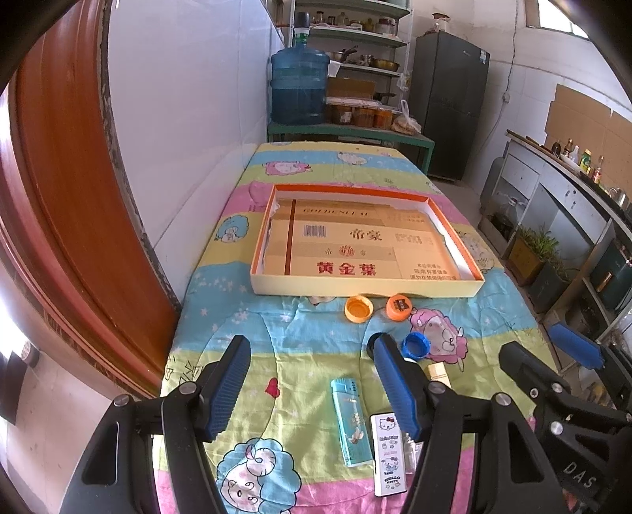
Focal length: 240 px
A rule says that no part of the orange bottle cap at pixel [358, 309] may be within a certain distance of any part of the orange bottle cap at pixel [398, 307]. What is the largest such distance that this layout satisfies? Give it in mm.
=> 17
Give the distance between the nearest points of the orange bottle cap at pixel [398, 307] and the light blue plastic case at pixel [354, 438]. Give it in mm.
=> 88
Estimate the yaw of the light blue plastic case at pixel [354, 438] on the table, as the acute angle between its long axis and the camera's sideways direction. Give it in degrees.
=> 82
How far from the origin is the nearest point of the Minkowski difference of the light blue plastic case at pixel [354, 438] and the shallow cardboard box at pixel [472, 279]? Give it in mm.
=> 99
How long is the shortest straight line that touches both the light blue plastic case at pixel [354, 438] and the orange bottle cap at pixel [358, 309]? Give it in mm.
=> 66
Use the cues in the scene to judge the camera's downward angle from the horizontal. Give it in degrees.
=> 41
